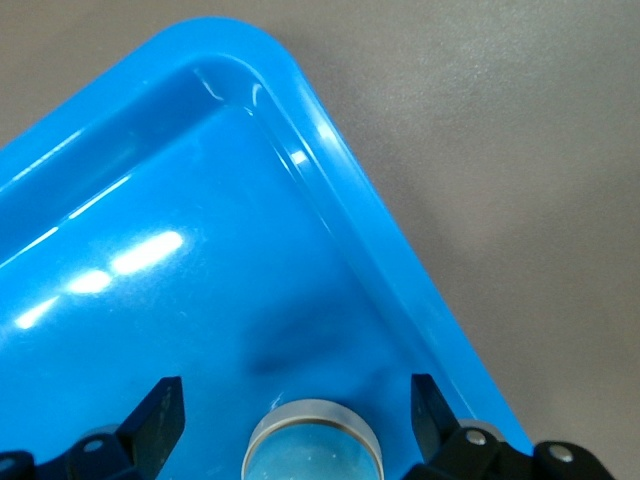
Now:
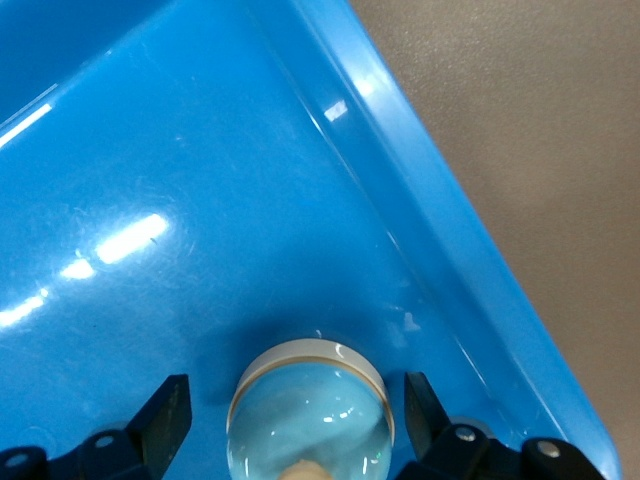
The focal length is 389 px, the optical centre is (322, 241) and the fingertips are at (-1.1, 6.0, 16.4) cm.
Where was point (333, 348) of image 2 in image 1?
[331, 409]
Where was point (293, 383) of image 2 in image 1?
[300, 442]
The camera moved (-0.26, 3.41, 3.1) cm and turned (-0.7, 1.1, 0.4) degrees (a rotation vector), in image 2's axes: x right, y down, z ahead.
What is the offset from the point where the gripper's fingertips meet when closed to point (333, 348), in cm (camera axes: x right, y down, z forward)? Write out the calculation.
Same point in image 1: (331, 409)
Lens distortion: small
Corrected for the turn = (331, 409) rotated by (0.7, -1.1, -0.4) degrees = (325, 403)
Disparity in y = 403 - 348 = 55 px
Pixels from centre = 403 - 241 = 162 px
Depth = (focal length * move down - pixels from centre * move ahead) / disparity = (389 * 3.41 - 162 * 3.1) / 55 = (1326.49 - 502.2) / 55 = 824.29 / 55 = 15.0 cm
Right of the camera = (x - centre x) * depth / focal length = (333 - 322) * 15.0 / 389 = 0.4 cm
Down from the camera = (y - centre y) * depth / focal length = (348 - 241) * 15.0 / 389 = 4.1 cm
Offset = (right, down, depth) - fingertips = (0.4, 4.1, 15.0) - (-1.1, 6.0, 16.4) = (1.5, -1.9, -1.4) cm
Would closing now pinch that exact spot? no
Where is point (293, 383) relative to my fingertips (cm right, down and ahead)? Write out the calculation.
Same point in image 1: (300, 442)
Lens distortion: small
Corrected for the turn = (300, 442) rotated by (0.7, -1.1, -0.4) degrees = (294, 436)
Disparity in y = 436 - 383 = 53 px
Pixels from centre = 436 - 241 = 195 px
Depth = (focal length * move down - pixels from centre * move ahead) / disparity = (389 * 3.41 - 195 * 3.1) / 53 = (1326.49 - 604.5) / 53 = 721.99 / 53 = 13.6 cm
Right of the camera = (x - centre x) * depth / focal length = (293 - 322) * 13.6 / 389 = -1.0 cm
Down from the camera = (y - centre y) * depth / focal length = (383 - 241) * 13.6 / 389 = 5.0 cm
Offset = (right, down, depth) - fingertips = (-1.0, 5.0, 13.6) - (-1.1, 6.0, 16.4) = (0.1, -1.0, -2.8) cm
Would closing now pinch that exact spot? maybe
